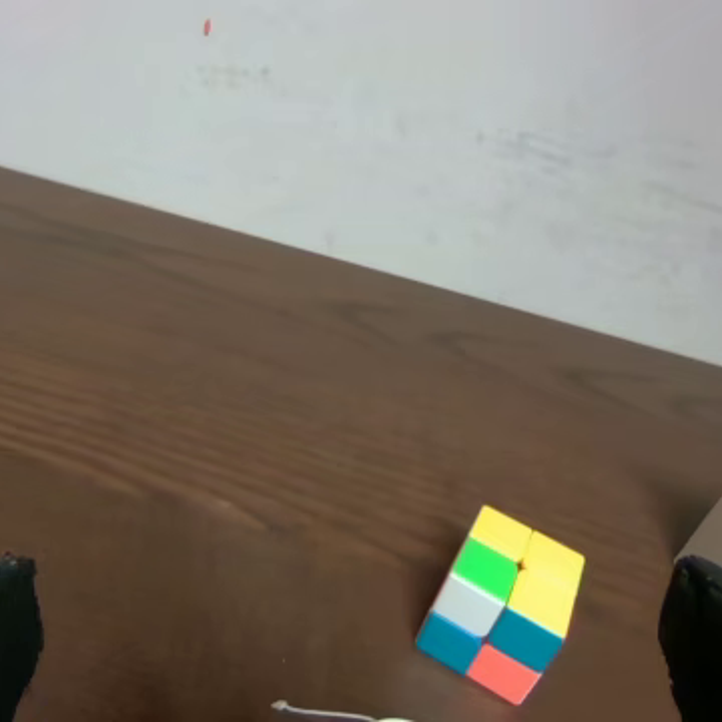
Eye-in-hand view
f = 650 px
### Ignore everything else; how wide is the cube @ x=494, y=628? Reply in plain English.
Maybe 4.9cm.

